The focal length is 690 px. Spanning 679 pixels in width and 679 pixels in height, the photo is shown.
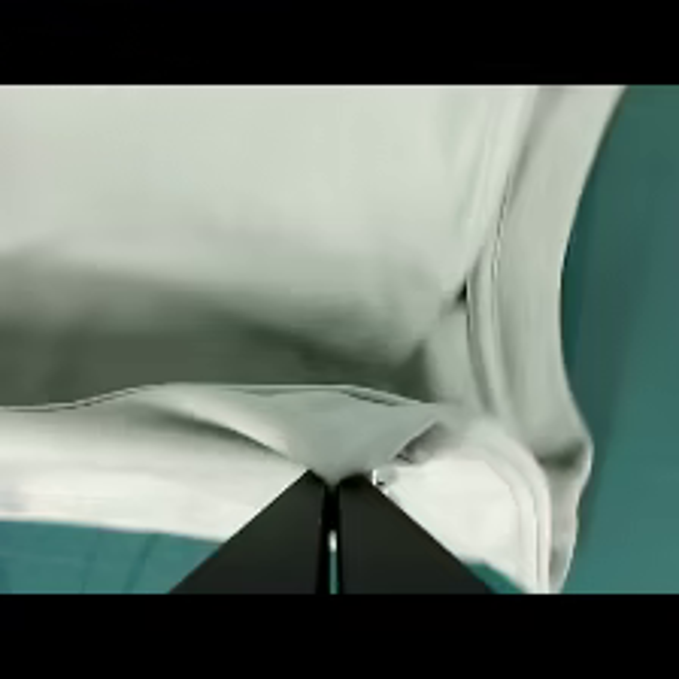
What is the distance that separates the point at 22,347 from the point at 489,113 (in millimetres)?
210

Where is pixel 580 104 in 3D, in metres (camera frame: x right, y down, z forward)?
(0.095, -0.090, 0.231)

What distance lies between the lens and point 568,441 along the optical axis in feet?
0.904

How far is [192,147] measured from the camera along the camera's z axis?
0.849 feet

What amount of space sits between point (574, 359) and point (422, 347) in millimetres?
57

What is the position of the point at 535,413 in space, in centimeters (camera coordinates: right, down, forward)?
(9.5, 1.4, 27.5)

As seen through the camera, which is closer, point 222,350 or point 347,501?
point 347,501

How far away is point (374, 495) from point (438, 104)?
15.6 cm

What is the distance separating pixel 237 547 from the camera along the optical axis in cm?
12.1

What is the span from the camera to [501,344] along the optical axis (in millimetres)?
267

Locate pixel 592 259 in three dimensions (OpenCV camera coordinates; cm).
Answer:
(10.8, -4.3, 25.1)

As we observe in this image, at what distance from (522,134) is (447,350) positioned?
0.083 m

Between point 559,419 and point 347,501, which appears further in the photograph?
point 559,419

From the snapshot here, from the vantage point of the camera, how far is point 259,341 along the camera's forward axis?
0.931 feet

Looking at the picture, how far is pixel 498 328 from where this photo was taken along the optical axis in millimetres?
265

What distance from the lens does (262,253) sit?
10.62 inches

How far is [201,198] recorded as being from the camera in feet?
0.871

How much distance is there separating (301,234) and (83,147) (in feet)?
0.294

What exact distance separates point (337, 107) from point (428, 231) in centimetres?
5.5

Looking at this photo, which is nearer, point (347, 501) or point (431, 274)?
point (347, 501)

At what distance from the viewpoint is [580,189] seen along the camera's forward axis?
0.242 meters
